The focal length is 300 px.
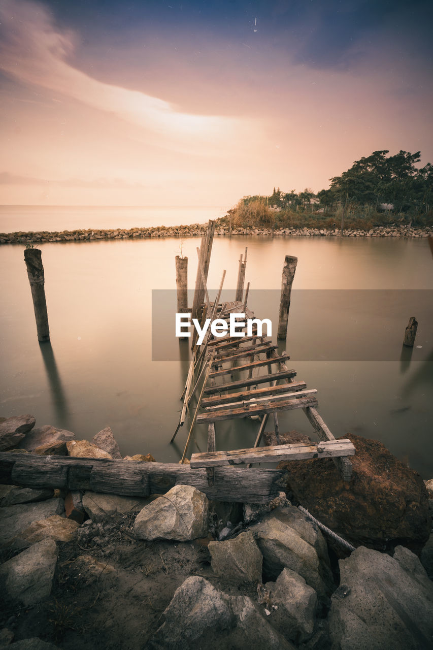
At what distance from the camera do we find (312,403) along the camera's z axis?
4.36m

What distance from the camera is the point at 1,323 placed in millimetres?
12406

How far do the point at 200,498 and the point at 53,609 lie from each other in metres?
1.51

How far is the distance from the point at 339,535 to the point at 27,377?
28.0 ft

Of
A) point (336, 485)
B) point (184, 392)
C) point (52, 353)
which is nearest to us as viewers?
point (336, 485)

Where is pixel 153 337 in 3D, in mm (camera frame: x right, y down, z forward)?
(-2375, 489, 11398)

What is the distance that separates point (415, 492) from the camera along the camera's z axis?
329 centimetres

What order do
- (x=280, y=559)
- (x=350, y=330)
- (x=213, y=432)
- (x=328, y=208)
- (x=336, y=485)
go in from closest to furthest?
1. (x=280, y=559)
2. (x=336, y=485)
3. (x=213, y=432)
4. (x=350, y=330)
5. (x=328, y=208)

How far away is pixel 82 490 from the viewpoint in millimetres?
3799

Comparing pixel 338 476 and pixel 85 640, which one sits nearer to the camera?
pixel 85 640

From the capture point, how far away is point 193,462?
3492 mm

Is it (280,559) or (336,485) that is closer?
(280,559)

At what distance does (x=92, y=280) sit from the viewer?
20.2m

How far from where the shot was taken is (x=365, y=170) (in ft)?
178

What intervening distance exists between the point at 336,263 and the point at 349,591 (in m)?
27.3

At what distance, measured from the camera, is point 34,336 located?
11.1m

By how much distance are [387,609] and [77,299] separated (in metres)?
17.0

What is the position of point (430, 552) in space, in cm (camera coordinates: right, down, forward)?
(224, 239, 317)

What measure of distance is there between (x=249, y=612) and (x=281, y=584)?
1.24 ft

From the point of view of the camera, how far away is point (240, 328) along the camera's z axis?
900cm

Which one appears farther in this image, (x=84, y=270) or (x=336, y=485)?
(x=84, y=270)

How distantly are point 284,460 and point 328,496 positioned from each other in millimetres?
611

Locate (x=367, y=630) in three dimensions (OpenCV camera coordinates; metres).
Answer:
(1.14, 2.31, 2.28)
